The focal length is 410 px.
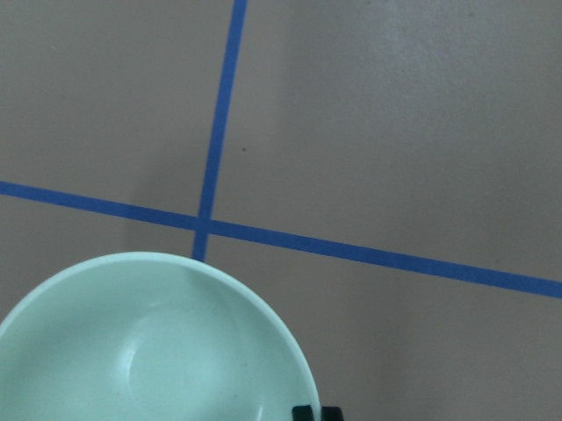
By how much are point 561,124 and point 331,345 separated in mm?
200

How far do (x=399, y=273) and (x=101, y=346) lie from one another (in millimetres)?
178

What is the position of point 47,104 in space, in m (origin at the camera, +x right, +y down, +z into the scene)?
(-0.177, -0.079, 0.307)

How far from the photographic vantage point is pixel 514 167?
0.25 m

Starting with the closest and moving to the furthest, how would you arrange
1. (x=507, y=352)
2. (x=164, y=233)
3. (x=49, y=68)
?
(x=507, y=352) → (x=164, y=233) → (x=49, y=68)

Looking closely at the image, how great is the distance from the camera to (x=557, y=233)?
9.76 inches

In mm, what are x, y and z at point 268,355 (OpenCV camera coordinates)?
(-6, 70, 193)

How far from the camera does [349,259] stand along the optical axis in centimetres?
26.7

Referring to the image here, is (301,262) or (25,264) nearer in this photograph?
(301,262)

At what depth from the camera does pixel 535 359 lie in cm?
24.8

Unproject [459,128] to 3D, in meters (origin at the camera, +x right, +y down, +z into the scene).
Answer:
(0.114, -0.051, 0.258)

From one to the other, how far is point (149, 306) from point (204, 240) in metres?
0.09

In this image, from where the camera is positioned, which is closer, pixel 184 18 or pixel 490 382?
pixel 490 382

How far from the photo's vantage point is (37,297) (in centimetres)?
16.9

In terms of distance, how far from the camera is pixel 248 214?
0.28 metres

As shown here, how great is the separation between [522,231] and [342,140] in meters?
0.13

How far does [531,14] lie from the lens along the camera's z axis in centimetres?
25.3

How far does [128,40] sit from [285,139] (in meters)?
0.14

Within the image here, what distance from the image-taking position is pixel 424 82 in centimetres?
26.2

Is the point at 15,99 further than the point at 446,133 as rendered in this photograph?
Yes

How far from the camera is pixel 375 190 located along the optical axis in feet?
0.87

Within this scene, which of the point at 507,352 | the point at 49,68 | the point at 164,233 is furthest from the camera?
the point at 49,68

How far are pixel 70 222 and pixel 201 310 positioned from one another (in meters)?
0.16
